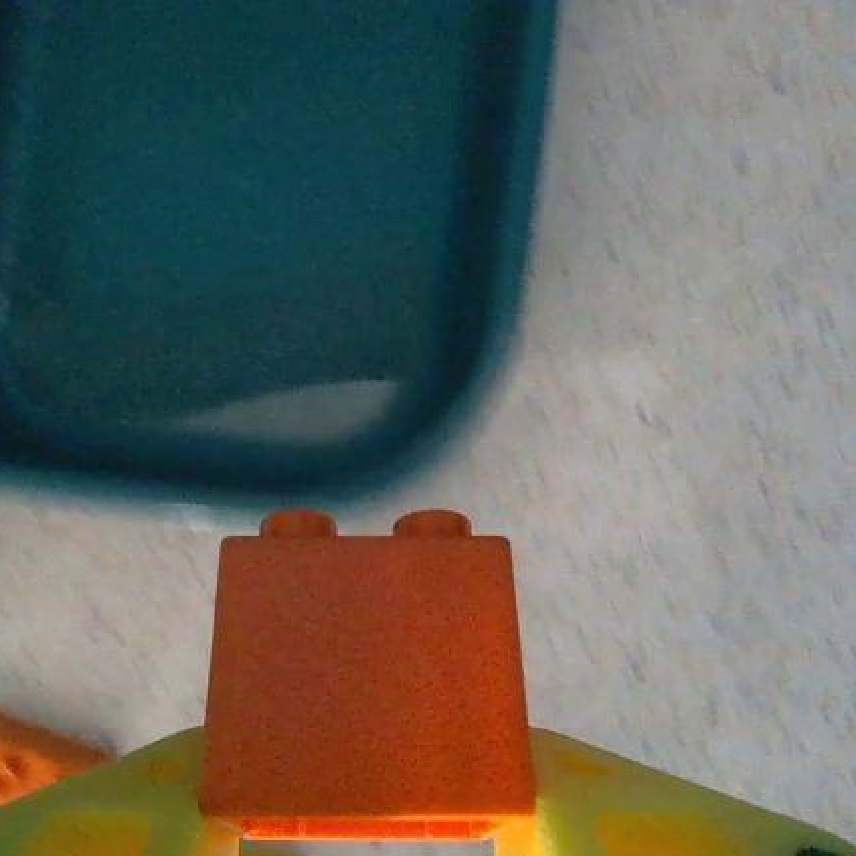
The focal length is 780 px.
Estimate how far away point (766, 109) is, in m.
0.222
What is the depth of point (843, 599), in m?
0.214
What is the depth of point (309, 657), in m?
0.078
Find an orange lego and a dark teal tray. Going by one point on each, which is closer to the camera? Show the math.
Orange lego: pixel (368, 675), depth ≈ 7.8 cm
Dark teal tray: pixel (178, 238), depth ≈ 22.7 cm
Compare the depths: 7.8 < 22.7
Closer: orange lego
